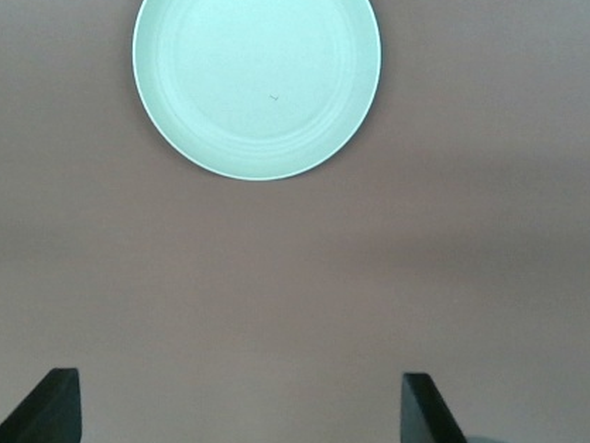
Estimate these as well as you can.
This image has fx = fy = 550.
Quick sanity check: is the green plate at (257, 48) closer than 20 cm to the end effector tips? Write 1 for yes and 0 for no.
0
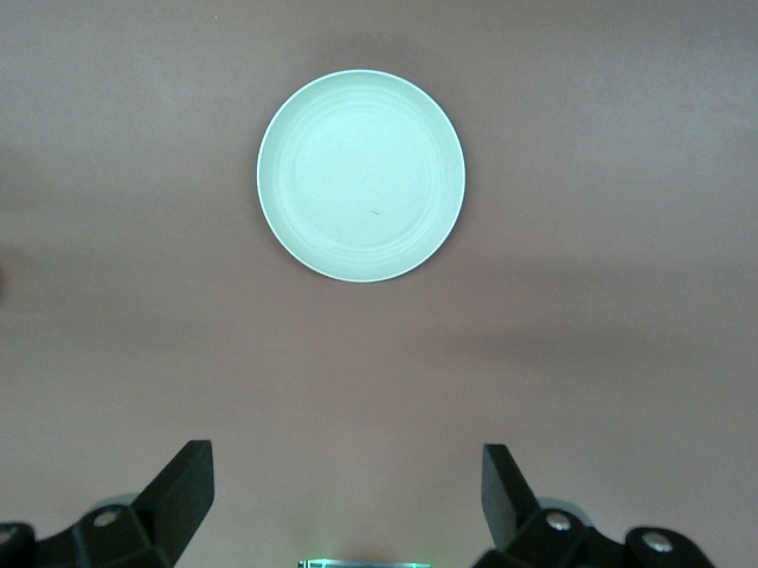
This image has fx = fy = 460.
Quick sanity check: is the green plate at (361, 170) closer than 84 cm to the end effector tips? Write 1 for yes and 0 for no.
1
